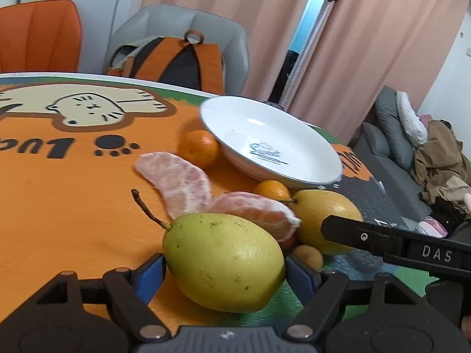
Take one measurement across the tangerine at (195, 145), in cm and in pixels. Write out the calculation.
Real span ~ 4.1 cm
Edges: (182, 137), (216, 157)
Span in pixels = sqrt((216 - 182)**2 + (157 - 137)**2) = 39 px
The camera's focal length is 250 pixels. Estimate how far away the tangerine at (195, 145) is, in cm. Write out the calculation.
Depth = focal length * real span / span in pixels = 250 * 4.1 / 39 = 26.3 cm
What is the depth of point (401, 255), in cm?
11.9
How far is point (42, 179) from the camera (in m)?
0.19
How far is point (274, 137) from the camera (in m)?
0.38
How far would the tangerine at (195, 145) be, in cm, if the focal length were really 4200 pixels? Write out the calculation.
Depth = focal length * real span / span in pixels = 4200 * 4.1 / 39 = 441.5 cm
